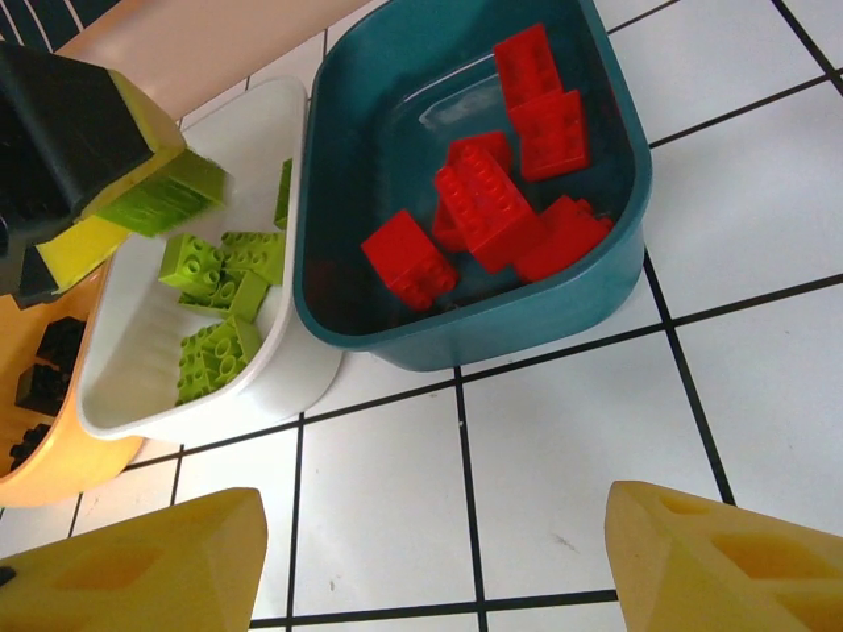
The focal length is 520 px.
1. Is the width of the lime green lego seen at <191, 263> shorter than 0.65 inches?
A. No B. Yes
A. No
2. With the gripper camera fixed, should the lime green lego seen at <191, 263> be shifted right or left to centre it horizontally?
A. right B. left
A. right
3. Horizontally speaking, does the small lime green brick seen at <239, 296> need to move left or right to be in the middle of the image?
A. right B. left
A. right
